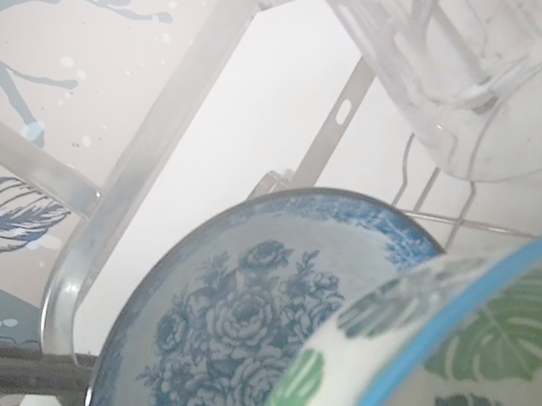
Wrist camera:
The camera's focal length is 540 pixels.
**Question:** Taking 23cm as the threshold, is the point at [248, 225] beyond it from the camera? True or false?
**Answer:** false

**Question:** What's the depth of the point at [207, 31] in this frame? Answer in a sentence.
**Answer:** The z-distance from the camera to the point at [207, 31] is 22cm.

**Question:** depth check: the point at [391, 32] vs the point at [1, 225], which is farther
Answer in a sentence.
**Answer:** Between the point at [391, 32] and the point at [1, 225], the one lying at greater depth is the point at [1, 225].

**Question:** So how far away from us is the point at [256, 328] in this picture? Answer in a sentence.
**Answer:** Seen from the camera, the point at [256, 328] lies at a depth of 18cm.

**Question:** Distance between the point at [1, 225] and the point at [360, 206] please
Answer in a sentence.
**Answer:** A string stretched from the point at [1, 225] to the point at [360, 206] would measure 57cm.

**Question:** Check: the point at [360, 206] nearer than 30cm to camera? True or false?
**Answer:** true

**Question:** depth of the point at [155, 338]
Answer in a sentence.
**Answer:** Seen from the camera, the point at [155, 338] lies at a depth of 15cm.

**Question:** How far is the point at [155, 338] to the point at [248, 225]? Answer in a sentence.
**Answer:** Measured in 3D, the distance from the point at [155, 338] to the point at [248, 225] is 4cm.

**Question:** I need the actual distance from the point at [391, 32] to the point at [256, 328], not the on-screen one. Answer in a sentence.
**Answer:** From the point at [391, 32] to the point at [256, 328] it is 11cm.

